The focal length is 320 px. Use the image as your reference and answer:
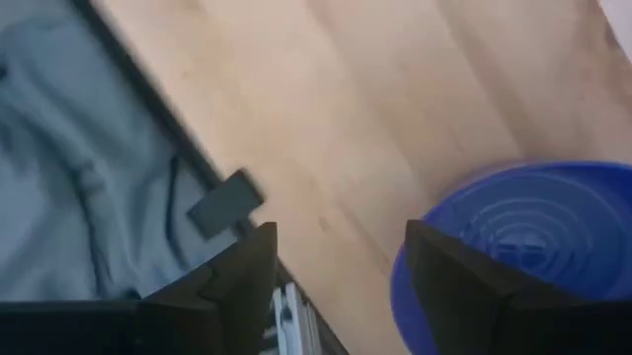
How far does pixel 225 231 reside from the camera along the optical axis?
0.21 meters

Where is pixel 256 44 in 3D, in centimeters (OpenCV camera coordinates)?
(-3.1, -7.2, 16.9)

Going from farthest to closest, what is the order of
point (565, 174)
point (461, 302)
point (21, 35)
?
point (21, 35)
point (565, 174)
point (461, 302)

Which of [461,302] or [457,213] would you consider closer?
[461,302]

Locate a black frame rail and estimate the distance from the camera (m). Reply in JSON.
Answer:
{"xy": [151, 97], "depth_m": 0.203}

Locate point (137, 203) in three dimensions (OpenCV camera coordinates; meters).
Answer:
(-0.132, 0.017, 0.238)

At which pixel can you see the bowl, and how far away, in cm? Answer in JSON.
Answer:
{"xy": [533, 256], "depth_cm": 15.2}

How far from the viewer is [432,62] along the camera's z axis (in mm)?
144

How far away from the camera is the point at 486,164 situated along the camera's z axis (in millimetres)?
151

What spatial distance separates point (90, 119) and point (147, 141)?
0.155 ft

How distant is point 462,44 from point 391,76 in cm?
3.2

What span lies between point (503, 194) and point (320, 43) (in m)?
0.11

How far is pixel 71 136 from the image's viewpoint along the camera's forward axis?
0.23 m

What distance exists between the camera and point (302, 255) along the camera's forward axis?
20.6 cm

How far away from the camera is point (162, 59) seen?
19.2 centimetres

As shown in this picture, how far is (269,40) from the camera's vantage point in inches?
6.54

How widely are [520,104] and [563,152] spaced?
1.11 inches

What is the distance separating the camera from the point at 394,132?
0.16 meters

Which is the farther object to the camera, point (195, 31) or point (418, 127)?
point (195, 31)
